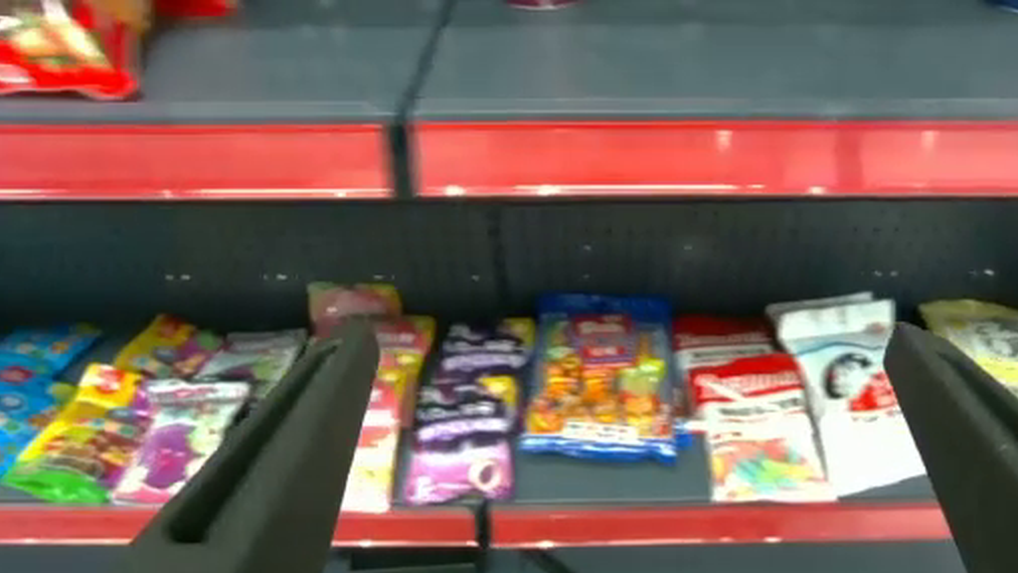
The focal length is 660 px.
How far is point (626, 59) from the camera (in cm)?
41.4
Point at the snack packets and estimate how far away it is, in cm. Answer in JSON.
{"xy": [588, 383], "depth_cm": 72.8}
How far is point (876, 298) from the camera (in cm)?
84.6
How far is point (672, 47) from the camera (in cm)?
42.8
